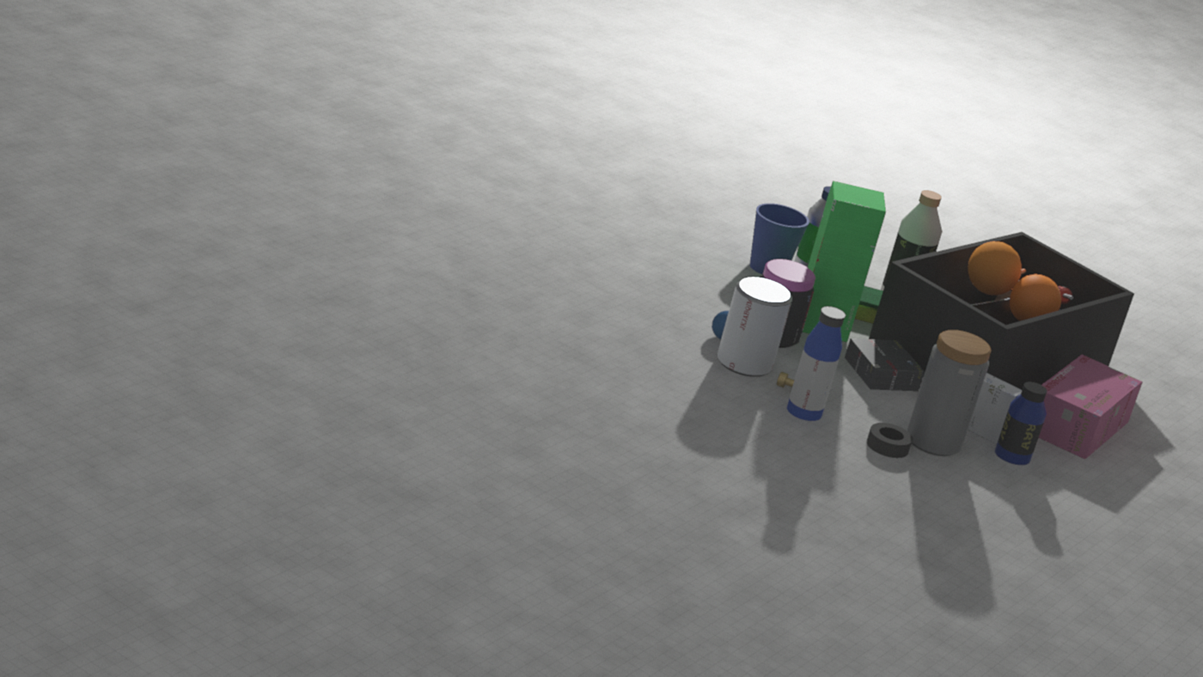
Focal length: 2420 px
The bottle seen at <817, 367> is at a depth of 3.00 metres.
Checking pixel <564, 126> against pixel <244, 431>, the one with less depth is pixel <244, 431>.
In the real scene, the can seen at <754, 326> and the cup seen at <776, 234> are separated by 0.33 metres, point to point.
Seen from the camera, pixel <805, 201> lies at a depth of 3.70 metres.
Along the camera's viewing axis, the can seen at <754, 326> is 3.08 metres out.
